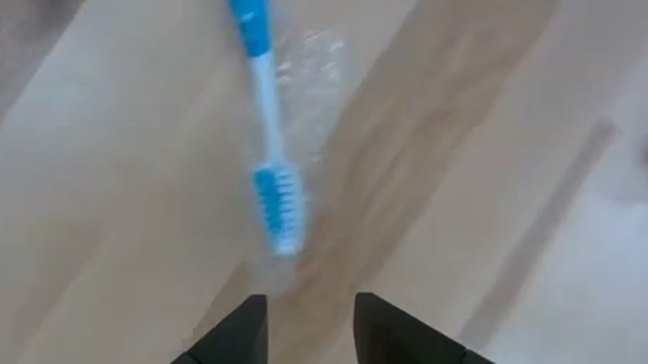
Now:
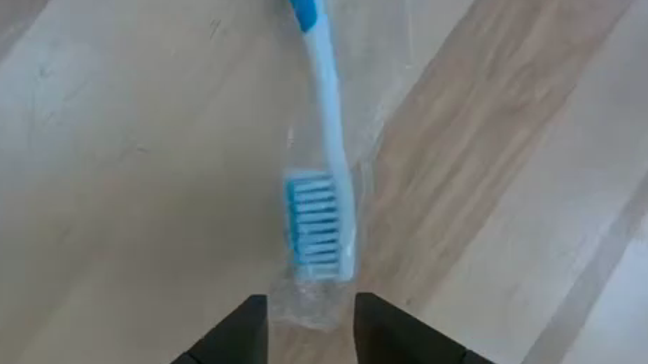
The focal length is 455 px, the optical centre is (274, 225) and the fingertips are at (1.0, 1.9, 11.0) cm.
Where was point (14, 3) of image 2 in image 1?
[24, 55]
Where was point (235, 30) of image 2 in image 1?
[207, 59]
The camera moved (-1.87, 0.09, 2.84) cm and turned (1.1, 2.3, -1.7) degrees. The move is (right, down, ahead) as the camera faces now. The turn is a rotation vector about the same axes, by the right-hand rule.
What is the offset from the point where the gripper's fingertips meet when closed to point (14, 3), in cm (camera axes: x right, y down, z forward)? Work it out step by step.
Match in image 1: (24, 55)
Lens distortion: small
Without the rotation = (24, 55) rotated by (-1.1, -2.3, 1.7) degrees = (7, 53)
Parallax in y = 53 - 3 = 50 px
Pixels from centre = 53 - 225 = -172 px
Depth = (focal length · move down - pixels from centre · move ahead) / parallax = (455 · 0.09 - (-172) · 2.84) / 50 = (40.95 - (-488.48)) / 50 = 529.43 / 50 = 10.6 cm
Right of the camera = (x - centre x) · depth / focal length = (14 - 274) · 10.6 / 455 = -6.1 cm
Down from the camera = (y - centre y) · depth / focal length = (3 - 225) · 10.6 / 455 = -5.2 cm
From the fingertips = (right, down, depth) - fingertips = (-6.1, -5.2, 10.6) - (1.0, 1.9, 11.0) = (-7.1, -7.1, -0.4) cm
Would the fingertips close on that exact spot? no
